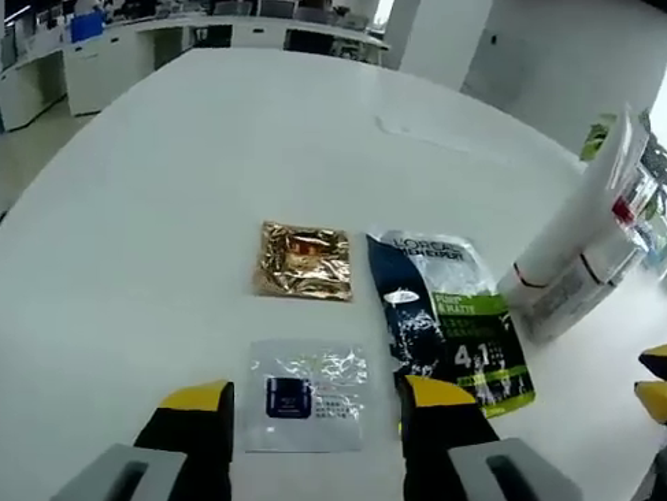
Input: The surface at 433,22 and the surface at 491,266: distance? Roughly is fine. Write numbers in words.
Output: Two hundred sixty-five centimetres.
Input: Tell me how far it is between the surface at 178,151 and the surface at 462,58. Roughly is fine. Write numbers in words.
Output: Two hundred eighty-seven centimetres.
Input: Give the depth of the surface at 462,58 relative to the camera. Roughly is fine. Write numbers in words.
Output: Two hundred nine centimetres.
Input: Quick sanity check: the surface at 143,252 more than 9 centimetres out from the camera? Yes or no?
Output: Yes.
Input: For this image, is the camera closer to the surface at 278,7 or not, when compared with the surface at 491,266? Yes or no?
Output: No.
